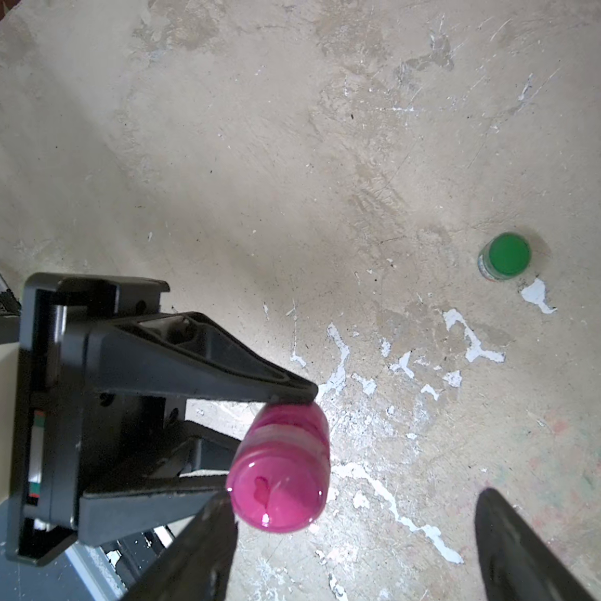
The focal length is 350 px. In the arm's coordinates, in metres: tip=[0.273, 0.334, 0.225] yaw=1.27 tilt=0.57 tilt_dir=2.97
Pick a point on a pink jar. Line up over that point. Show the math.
Pink jar: pixel (280, 469)
Where the gripper would land: (375, 399)
Gap right in the picture: about -0.025 m
Gap up in the picture: about 0.006 m, after correcting for the viewing angle (in raw pixels, the point is below the landing spot)
Picture right, in the arm's axes = (cos(yaw), sin(yaw)) = (cos(1.27), sin(1.27)) = (0.296, 0.955)
Picture up, in the arm's axes = (-sin(yaw), cos(yaw)) = (-0.955, 0.296)
Move = gap right * picture right + gap up * picture up = -0.025 * (0.296, 0.955) + 0.006 * (-0.955, 0.296) = (-0.013, -0.022) m
Target = tip + move = (0.273, 0.334) + (-0.013, -0.022) = (0.260, 0.312) m
Length of the move = sqrt((-0.013)^2 + (-0.022)^2) = 0.026 m
Already lined up (within 0.02 m)? 0.026 >= 0.02, so no
